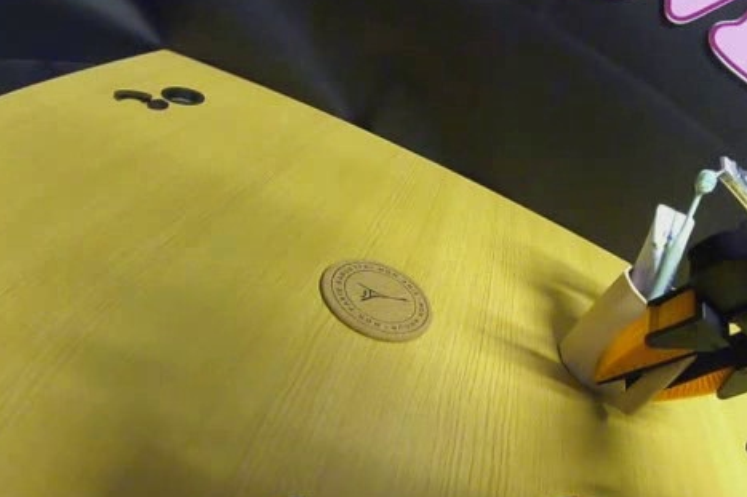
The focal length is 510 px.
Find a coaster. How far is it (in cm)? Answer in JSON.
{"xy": [373, 294], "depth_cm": 39.1}
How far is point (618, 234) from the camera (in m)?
0.684
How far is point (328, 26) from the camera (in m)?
0.525
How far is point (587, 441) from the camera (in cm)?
36.4
